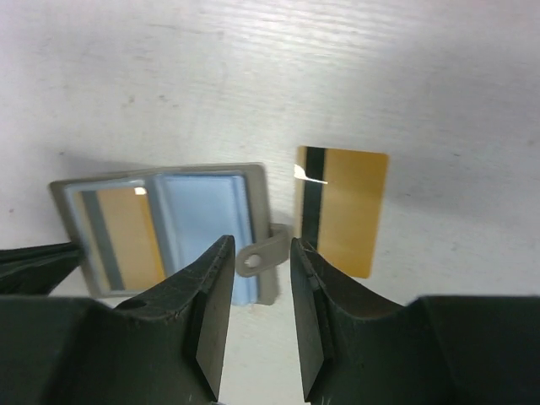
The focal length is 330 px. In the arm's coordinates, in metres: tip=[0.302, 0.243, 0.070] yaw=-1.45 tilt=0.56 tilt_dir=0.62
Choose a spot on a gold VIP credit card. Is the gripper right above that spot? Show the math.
Gold VIP credit card: at (340, 183)
Where the gripper would land: (295, 191)
Gap right in the picture ≈ 0.027 m
Gap up in the picture ≈ 0.009 m
Picture right, in the arm's axes = (cos(yaw), sin(yaw)) = (cos(-1.45), sin(-1.45)) = (0.121, -0.993)
Picture up, in the arm's axes = (-sin(yaw), cos(yaw)) = (0.993, 0.121)
Move = gap right × picture right + gap up × picture up = 0.027 × (0.121, -0.993) + 0.009 × (0.993, 0.121) = (0.012, -0.026) m
Goal = tip + move = (0.302, 0.243) + (0.012, -0.026) = (0.314, 0.217) m
Distance to move = √(0.012² + (-0.026)²) = 0.029 m
Lined up (within 0.02 m)? 0.029 ≥ 0.02, so no
